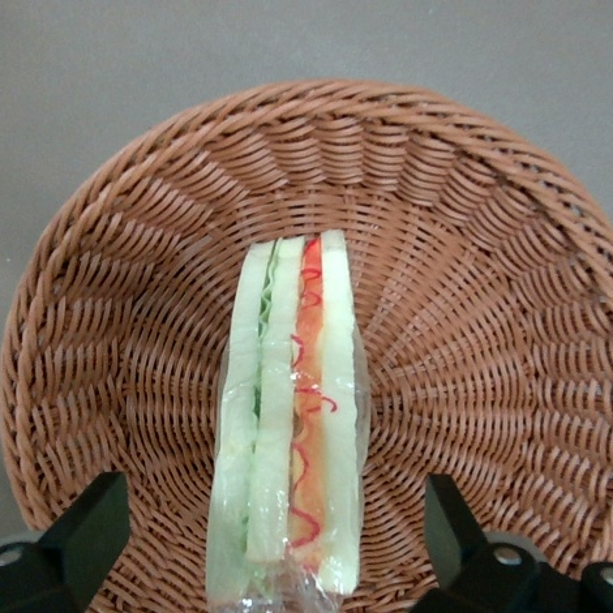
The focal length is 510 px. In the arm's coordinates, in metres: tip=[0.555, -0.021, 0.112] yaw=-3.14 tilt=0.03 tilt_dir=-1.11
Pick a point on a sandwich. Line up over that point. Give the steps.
Sandwich: pixel (292, 431)
Going straight down, the gripper lands at: (280, 481)
Offset right in the image ~ 0.003 m
Offset up in the image ~ 0.012 m
Image right, in the arm's axes = (cos(yaw), sin(yaw)) = (cos(-3.14), sin(-3.14)) = (-1.000, -0.002)
Image up, in the arm's axes = (-sin(yaw), cos(yaw)) = (0.002, -1.000)
Move = offset right * image right + offset up * image up = 0.003 * (-1.000, -0.002) + 0.012 * (0.002, -1.000) = (-0.003, -0.012) m
Target = tip + move = (0.555, -0.021) + (-0.003, -0.012) = (0.552, -0.033) m
Distance to move = sqrt((-0.003)**2 + (-0.012)**2) = 0.012 m
Already lined up (within 0.02 m)? 0.012 < 0.02, so yes
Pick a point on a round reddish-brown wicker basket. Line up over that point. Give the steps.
Round reddish-brown wicker basket: pixel (510, 300)
Going straight down, the gripper lands at: (280, 481)
Offset right in the image ~ 0.109 m
Offset up in the image ~ 0.048 m
Image right, in the arm's axes = (cos(yaw), sin(yaw)) = (cos(-3.14), sin(-3.14)) = (-1.000, -0.002)
Image up, in the arm's axes = (-sin(yaw), cos(yaw)) = (0.002, -1.000)
Move = offset right * image right + offset up * image up = 0.109 * (-1.000, -0.002) + 0.048 * (0.002, -1.000) = (-0.109, -0.048) m
Target = tip + move = (0.555, -0.021) + (-0.109, -0.048) = (0.446, -0.069) m
Distance to move = sqrt((-0.109)**2 + (-0.048)**2) = 0.119 m
Already lined up (within 0.02 m)? 0.119 >= 0.02, so no
